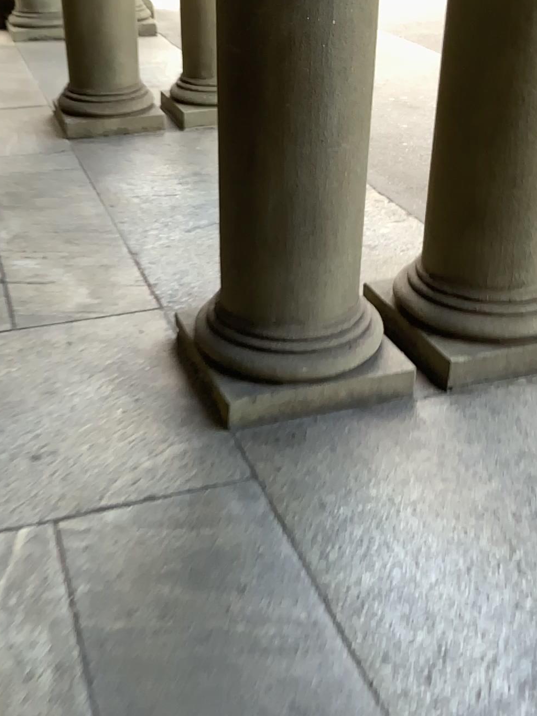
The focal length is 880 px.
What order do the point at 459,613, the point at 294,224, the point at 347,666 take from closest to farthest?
the point at 347,666
the point at 459,613
the point at 294,224

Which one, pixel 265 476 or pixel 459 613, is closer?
pixel 459 613

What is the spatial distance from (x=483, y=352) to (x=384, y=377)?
33cm

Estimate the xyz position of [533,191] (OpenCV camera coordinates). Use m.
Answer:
(0.75, -0.47, 2.52)

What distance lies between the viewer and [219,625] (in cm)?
186

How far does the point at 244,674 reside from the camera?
5.78 ft

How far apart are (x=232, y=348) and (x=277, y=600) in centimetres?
77

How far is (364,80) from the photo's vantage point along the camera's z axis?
7.16ft

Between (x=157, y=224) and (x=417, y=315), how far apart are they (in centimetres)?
144

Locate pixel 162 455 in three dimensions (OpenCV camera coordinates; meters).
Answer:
(-0.28, 0.26, 2.36)

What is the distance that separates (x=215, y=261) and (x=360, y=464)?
1.23 m

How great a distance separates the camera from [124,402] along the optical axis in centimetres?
257

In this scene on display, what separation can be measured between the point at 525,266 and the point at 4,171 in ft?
9.06

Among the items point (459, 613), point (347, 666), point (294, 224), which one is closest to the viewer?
point (347, 666)

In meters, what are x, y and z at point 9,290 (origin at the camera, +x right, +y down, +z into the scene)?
(-0.95, -0.24, 3.17)

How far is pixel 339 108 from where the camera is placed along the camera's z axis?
2.17 m

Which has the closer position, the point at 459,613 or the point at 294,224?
the point at 459,613

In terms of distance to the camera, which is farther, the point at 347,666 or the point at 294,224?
the point at 294,224

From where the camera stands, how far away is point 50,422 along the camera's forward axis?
247 cm

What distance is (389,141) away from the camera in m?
4.61

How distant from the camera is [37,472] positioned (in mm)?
2280

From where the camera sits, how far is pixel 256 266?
2403mm

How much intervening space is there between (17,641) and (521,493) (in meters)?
1.25
